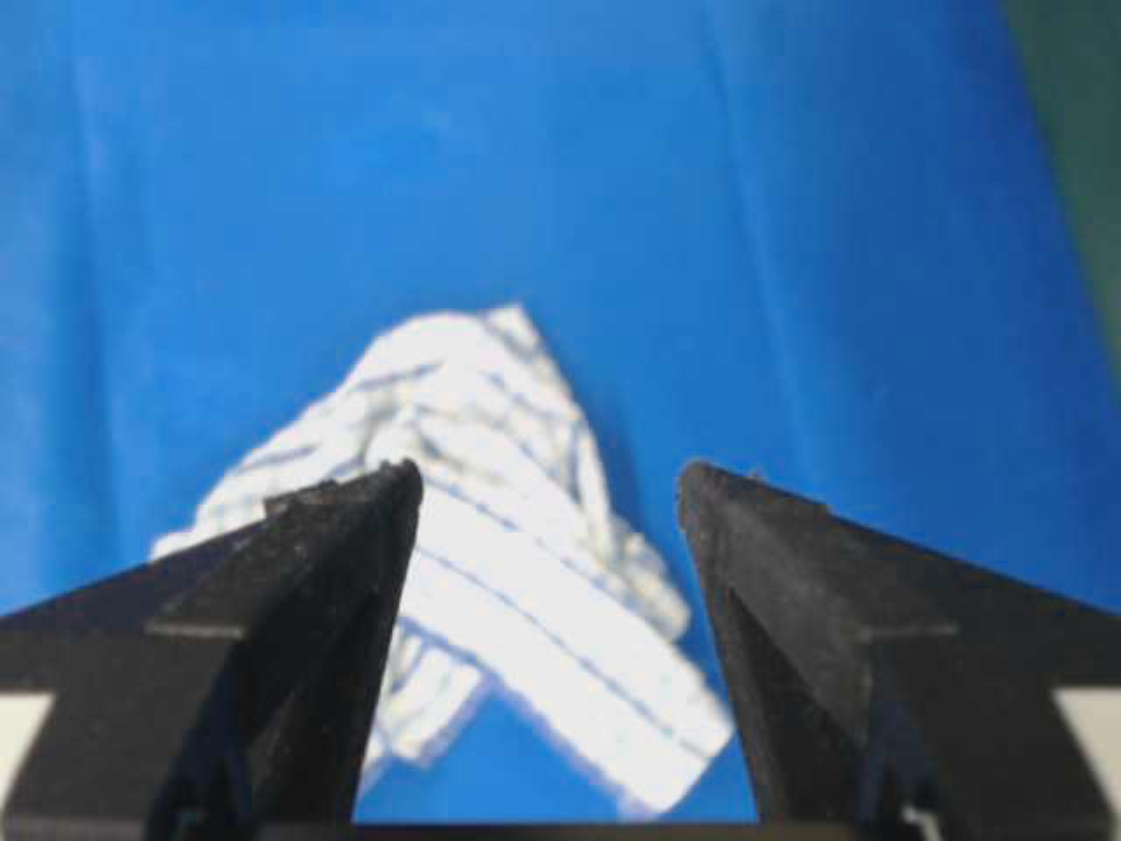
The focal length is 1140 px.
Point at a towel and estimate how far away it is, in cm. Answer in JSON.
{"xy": [510, 526], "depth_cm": 45.8}
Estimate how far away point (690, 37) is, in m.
0.53
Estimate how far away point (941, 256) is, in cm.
51.7
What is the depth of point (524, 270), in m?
0.49
